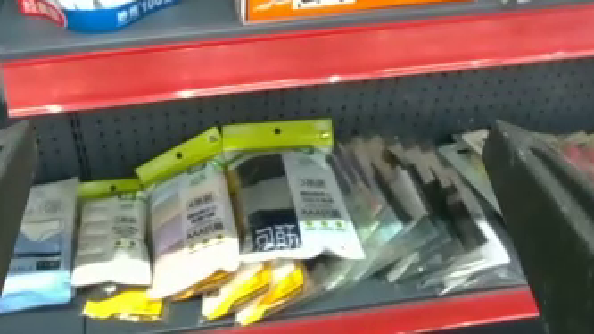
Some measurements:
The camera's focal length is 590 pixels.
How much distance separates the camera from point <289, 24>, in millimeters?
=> 435 mm
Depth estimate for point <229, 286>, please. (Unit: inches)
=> 27.8 in
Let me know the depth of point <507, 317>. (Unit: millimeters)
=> 804 mm
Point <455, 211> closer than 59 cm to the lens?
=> no
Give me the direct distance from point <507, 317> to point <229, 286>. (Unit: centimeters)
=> 36.0 cm
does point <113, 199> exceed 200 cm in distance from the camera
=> no
